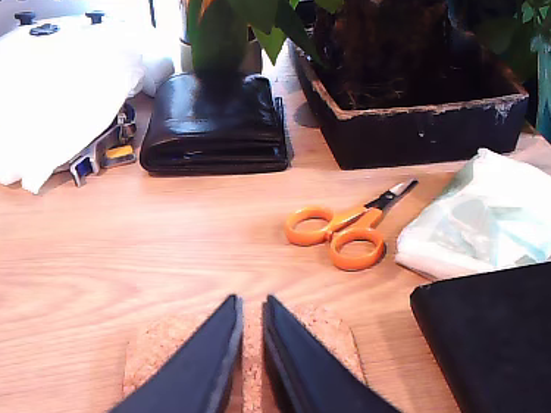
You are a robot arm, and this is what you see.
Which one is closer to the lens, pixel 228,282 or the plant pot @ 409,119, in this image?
pixel 228,282
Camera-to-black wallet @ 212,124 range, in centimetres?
43.0
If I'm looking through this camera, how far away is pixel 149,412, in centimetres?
8.7
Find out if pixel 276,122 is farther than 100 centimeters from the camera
No.
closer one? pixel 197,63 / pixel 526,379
pixel 526,379
